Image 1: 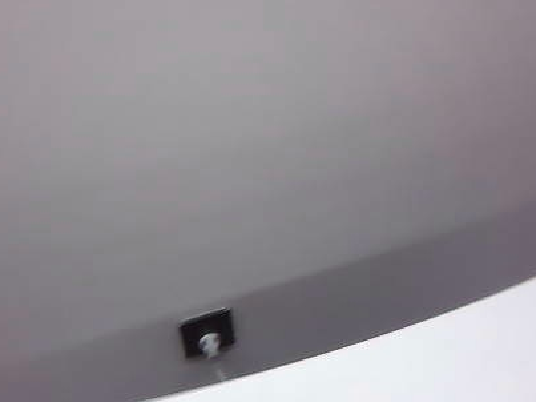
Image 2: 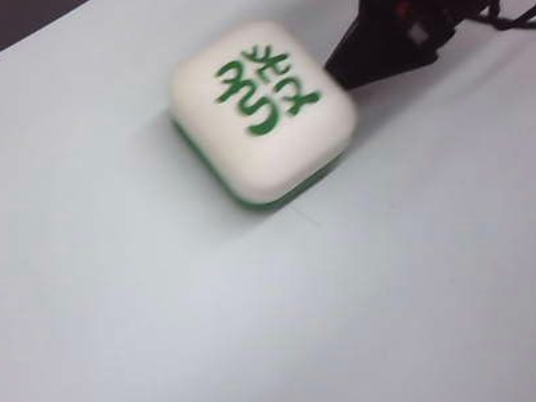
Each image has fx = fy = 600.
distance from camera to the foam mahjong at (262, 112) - 34.9 centimeters.
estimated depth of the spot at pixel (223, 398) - 33.9 centimeters.
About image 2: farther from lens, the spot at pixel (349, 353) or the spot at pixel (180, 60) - The spot at pixel (180, 60).
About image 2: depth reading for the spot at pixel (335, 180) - 40.8 centimeters.
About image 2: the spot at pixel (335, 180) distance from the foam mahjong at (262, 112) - 8.5 centimeters.
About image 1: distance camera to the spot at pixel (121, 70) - 67.3 centimeters.
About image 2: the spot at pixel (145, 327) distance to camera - 34.9 centimeters.
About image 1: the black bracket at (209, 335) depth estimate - 95.6 centimeters.
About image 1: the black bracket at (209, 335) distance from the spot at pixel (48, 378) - 25.3 centimeters.
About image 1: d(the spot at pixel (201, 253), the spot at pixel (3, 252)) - 26.7 centimeters.
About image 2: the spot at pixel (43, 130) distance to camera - 39.2 centimeters.
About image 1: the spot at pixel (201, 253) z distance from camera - 86.5 centimeters.
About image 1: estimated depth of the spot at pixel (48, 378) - 89.5 centimeters.
